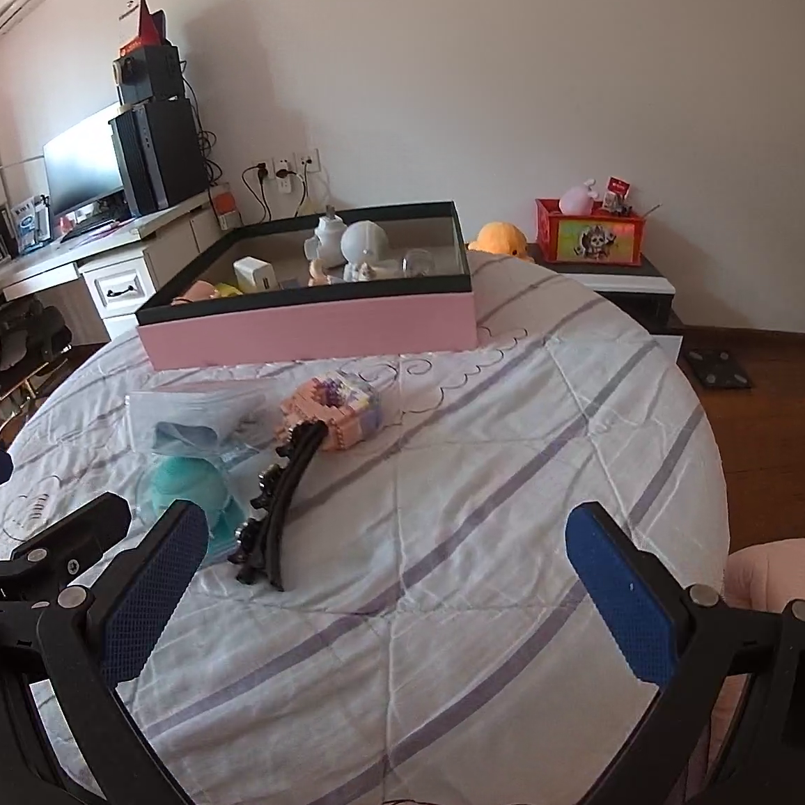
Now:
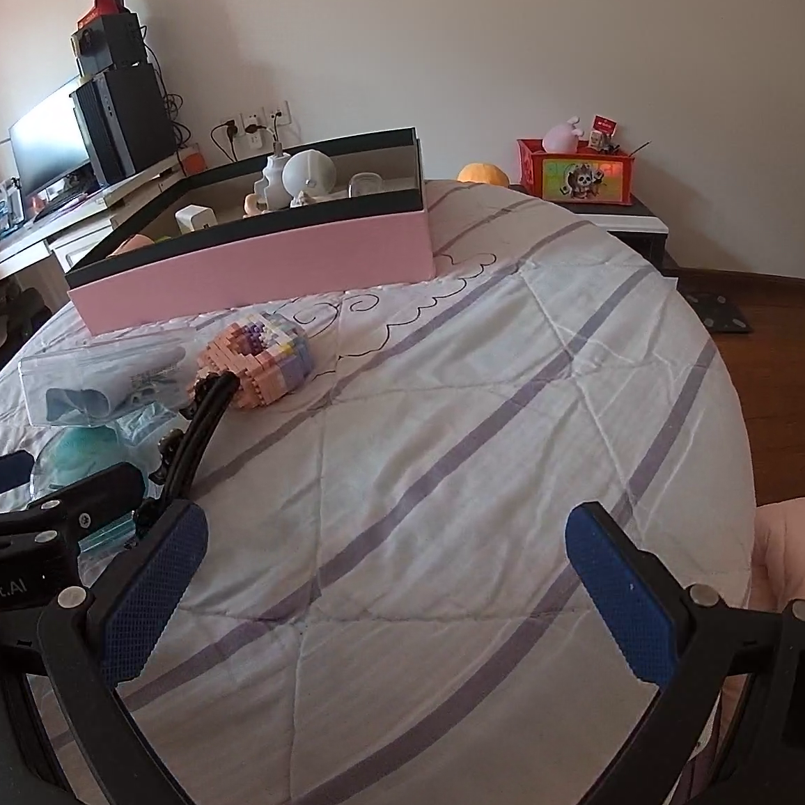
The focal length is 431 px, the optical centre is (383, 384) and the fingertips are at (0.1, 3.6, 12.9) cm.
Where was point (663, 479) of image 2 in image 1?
[655, 513]
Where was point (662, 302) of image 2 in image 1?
[661, 375]
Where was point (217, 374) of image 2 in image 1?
[310, 422]
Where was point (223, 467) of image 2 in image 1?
[313, 496]
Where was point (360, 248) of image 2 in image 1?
[416, 319]
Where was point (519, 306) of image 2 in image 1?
[547, 377]
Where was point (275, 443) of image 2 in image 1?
[357, 479]
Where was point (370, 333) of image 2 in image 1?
[427, 394]
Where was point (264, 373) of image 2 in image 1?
[347, 423]
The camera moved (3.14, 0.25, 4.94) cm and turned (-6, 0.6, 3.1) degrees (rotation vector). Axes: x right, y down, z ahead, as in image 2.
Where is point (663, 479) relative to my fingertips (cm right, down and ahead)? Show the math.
Same point in image 1: (655, 513)
Lens distortion: too large to triangulate
Depth ≈ 12.7 cm
Right of the camera ≈ 10.0 cm
Down from the camera ≈ 3.4 cm
Offset = (right, down, depth) - fingertips = (10.0, 3.4, 12.7) - (0.1, 3.6, 12.9) = (9.9, -0.2, -0.2) cm
Between the fingers? no
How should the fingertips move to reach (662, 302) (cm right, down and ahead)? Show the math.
Same point in image 1: (661, 375)
Lens distortion: too large to triangulate
Depth ≈ 20.1 cm
Right of the camera ≈ 15.7 cm
Down from the camera ≈ -4.6 cm
Offset = (right, down, depth) - fingertips = (15.7, -4.6, 20.1) - (0.1, 3.6, 12.9) = (15.6, -8.2, 7.2) cm
Between the fingers? no
